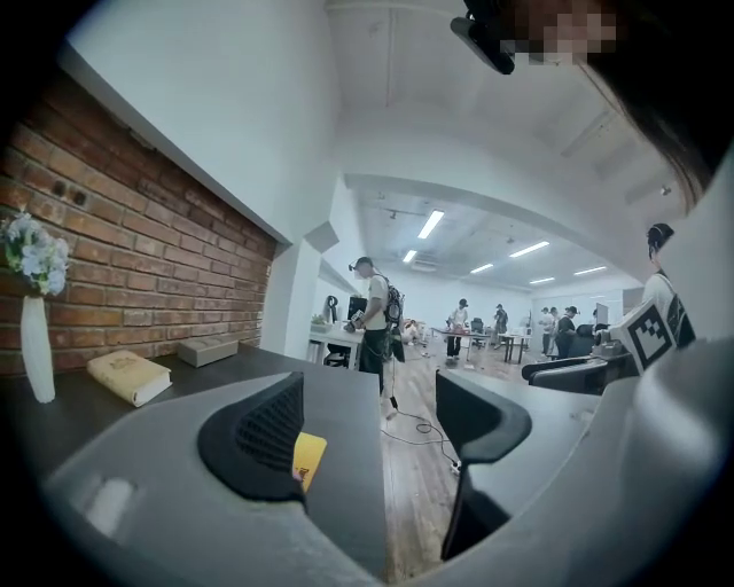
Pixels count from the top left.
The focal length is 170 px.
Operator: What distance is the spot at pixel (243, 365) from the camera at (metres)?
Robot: 0.591
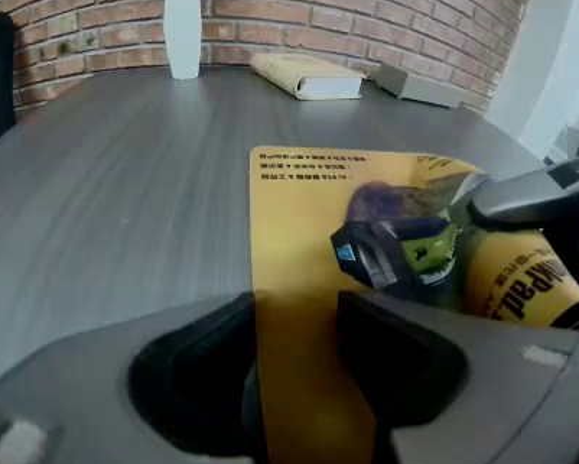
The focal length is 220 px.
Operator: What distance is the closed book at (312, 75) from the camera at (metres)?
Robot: 0.305
